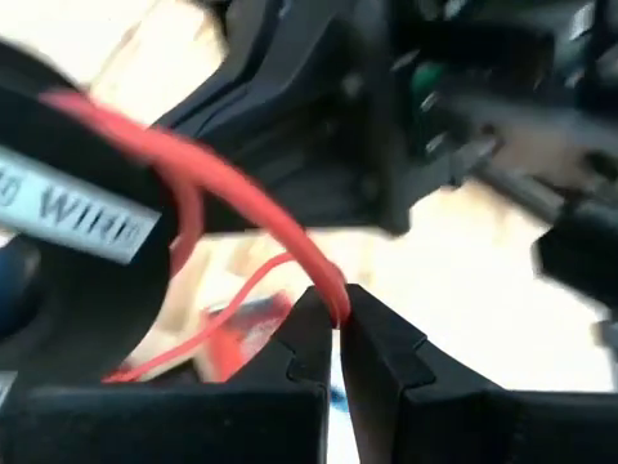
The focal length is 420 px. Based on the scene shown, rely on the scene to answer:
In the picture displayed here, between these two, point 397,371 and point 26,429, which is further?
point 397,371

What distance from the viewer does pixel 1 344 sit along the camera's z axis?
2.51 inches

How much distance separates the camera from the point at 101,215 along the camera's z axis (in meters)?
0.064

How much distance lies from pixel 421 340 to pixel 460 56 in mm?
58

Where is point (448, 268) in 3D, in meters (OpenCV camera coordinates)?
(0.130, 0.034, 0.395)

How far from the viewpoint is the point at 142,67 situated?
1.029 feet

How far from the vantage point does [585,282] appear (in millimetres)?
78

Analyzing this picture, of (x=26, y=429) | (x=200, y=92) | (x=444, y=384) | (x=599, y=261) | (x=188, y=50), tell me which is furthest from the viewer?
(x=188, y=50)

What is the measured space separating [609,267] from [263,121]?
73 mm

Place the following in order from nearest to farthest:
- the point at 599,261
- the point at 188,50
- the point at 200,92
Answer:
the point at 599,261, the point at 200,92, the point at 188,50

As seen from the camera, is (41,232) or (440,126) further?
(440,126)

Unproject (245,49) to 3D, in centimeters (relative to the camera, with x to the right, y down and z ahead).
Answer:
(-1.6, -4.6, 10.4)

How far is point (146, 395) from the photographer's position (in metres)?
0.034

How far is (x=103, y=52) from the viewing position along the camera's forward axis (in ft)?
0.991

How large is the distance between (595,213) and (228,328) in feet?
0.657

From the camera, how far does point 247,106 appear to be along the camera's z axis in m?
0.088

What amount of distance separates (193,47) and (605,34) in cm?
33.6

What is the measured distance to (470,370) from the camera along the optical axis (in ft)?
0.211

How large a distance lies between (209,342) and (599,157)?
220mm

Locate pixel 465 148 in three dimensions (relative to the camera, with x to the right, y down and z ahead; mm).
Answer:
(35, -19, 96)

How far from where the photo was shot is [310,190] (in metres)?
0.104

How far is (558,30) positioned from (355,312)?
0.202 feet

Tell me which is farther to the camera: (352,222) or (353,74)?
(352,222)
